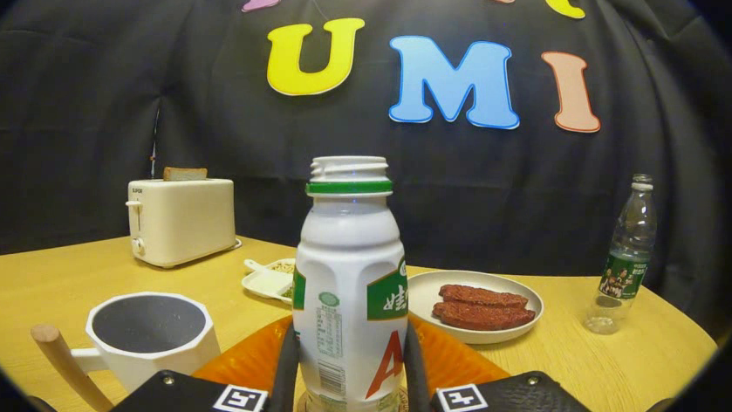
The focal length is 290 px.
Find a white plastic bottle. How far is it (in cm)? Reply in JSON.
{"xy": [350, 262], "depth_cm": 10.1}
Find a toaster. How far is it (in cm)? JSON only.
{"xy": [179, 209], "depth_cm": 42.9}
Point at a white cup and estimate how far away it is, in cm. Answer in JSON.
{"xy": [152, 333], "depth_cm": 13.8}
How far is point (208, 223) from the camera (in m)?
0.496
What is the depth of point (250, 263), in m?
0.456
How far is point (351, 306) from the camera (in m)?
0.101
